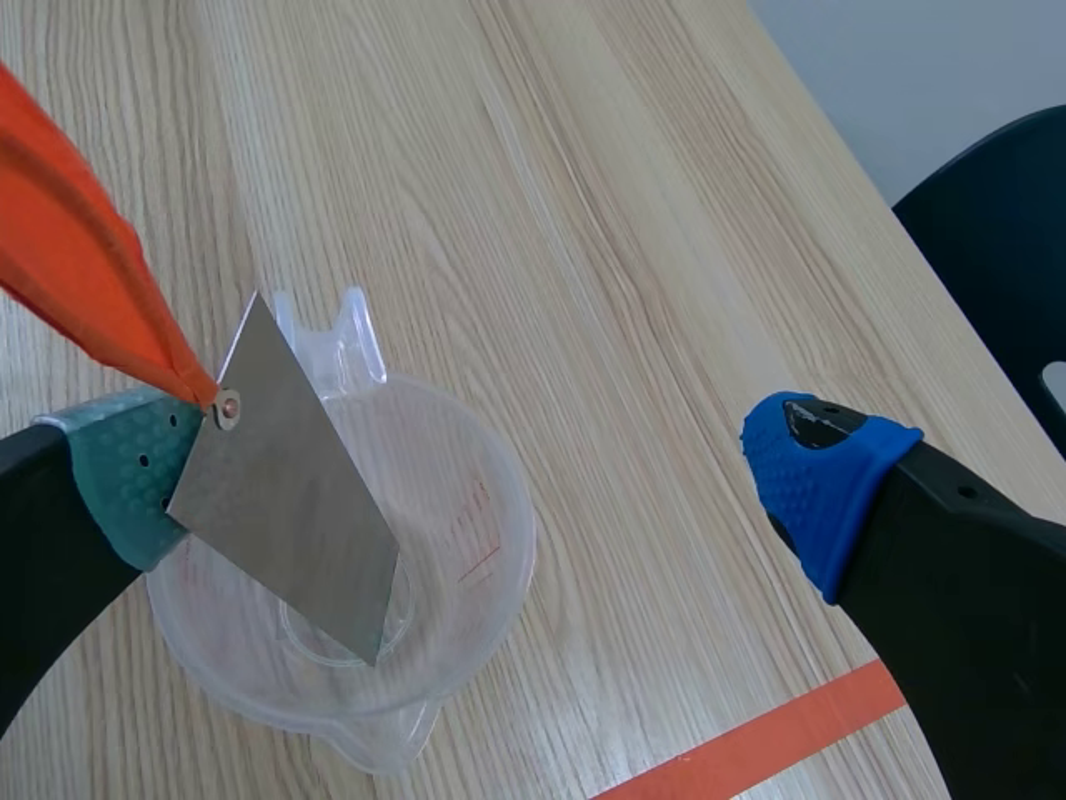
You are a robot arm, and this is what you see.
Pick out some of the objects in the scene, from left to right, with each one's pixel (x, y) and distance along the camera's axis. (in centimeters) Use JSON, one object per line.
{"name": "clear plastic measuring cup", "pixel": [457, 504], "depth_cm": 27.1}
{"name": "black chair", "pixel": [990, 224], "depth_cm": 46.5}

